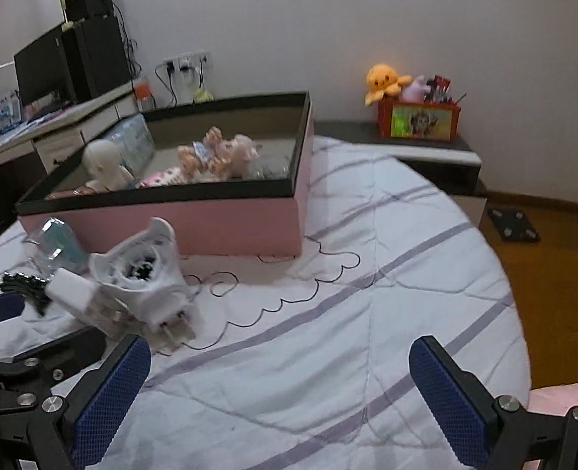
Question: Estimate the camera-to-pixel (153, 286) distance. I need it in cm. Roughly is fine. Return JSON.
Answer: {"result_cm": 15}

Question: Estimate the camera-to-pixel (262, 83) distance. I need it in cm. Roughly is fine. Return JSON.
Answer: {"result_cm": 124}

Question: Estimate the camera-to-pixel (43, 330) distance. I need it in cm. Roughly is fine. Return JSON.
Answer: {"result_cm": 16}

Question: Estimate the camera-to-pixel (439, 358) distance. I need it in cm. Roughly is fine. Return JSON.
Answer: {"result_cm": 9}

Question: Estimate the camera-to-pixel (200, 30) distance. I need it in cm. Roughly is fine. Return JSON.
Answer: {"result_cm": 109}

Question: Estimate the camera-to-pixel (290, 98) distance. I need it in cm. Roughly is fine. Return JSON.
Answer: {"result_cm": 35}

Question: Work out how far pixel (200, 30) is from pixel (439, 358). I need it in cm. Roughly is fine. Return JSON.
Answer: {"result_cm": 143}

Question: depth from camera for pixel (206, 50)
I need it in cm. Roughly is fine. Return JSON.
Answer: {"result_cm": 115}

